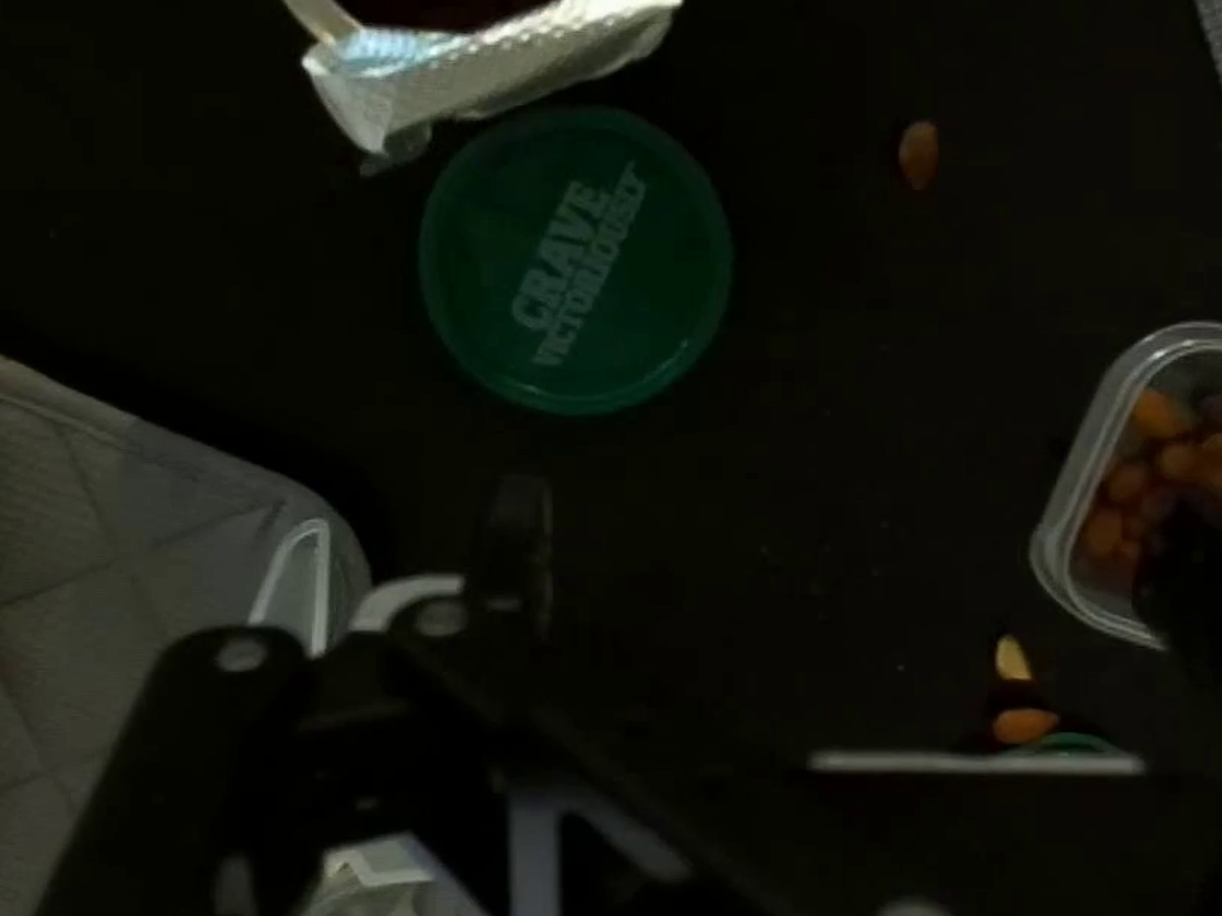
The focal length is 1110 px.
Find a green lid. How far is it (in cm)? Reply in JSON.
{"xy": [577, 259], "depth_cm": 31.0}
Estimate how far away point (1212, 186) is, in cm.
30.9
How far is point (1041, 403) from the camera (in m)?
0.326
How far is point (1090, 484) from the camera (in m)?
0.327
